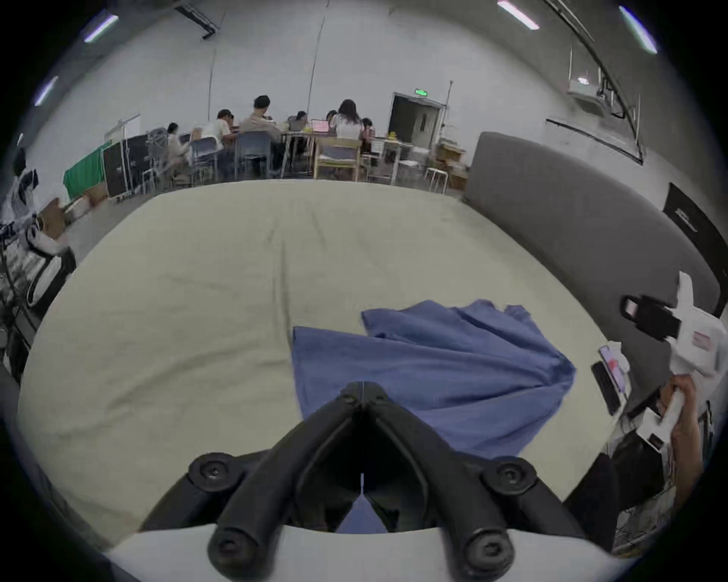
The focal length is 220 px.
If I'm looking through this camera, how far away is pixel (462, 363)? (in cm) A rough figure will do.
~31 cm
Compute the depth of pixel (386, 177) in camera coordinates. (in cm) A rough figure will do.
~371 cm
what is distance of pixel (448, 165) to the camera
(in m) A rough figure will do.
~4.49 m
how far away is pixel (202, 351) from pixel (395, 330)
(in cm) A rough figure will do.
~32 cm
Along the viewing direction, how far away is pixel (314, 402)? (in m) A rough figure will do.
~0.25 m
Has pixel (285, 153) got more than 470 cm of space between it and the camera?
No
